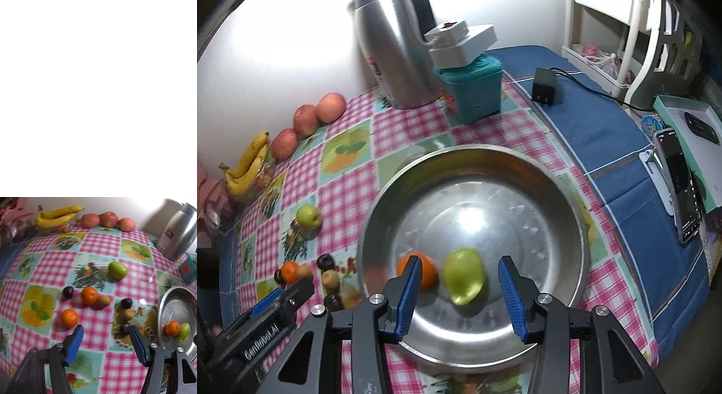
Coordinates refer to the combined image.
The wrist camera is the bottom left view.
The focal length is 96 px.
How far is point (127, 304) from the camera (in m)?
0.192
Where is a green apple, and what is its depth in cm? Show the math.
Position in the image: (117, 269)
Edges: (107, 268), (127, 273)
Apparent span = sqrt((127 - 107)^2 + (273 - 268)^2) = 21 px
Physical span: about 4.8 cm
Depth = focal length * physical span / apparent span = 96 * 4.8 / 21 = 21.9 cm
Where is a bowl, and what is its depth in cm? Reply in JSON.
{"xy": [181, 291], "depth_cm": 21.9}
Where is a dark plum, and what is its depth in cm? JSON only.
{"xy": [124, 328], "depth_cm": 17.7}
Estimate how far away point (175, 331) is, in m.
0.170
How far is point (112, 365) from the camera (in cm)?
16.5
